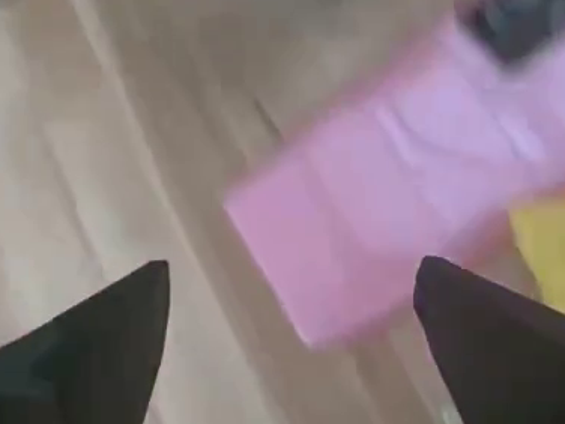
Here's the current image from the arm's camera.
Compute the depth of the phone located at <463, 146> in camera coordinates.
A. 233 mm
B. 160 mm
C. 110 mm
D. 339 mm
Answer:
B.
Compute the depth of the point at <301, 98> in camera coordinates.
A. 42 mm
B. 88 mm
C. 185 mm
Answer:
C.
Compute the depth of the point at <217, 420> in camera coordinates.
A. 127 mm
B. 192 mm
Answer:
B.
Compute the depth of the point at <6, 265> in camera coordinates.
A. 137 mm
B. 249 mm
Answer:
B.
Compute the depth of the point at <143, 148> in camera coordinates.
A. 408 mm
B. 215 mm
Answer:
B.
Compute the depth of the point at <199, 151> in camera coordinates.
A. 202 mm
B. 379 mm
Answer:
A.
